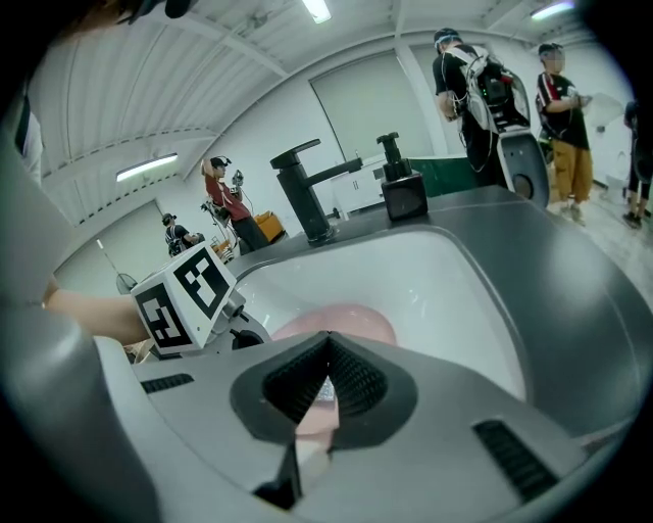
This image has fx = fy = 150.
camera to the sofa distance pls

No sofa visible

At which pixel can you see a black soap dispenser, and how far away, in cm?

[403, 189], 21 centimetres

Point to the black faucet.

[308, 190]

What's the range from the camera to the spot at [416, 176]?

20 centimetres

